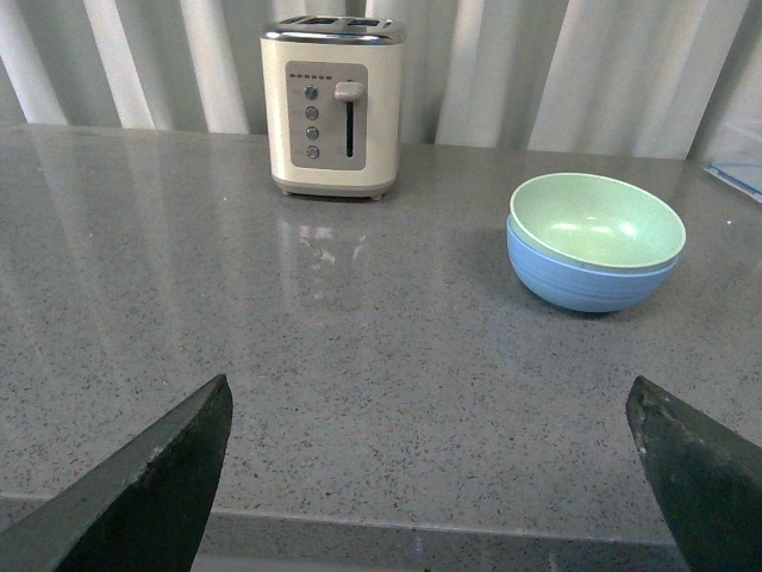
Measured at the fingertips, my distance to the blue bowl seen at [569, 286] is 28.5 centimetres.
The along-axis distance from the fingertips to the green bowl seen at [588, 221] works out to 33.9 centimetres.
Taken left-right from the claw, the green bowl seen at [588, 221] is located 18.6 centimetres right.
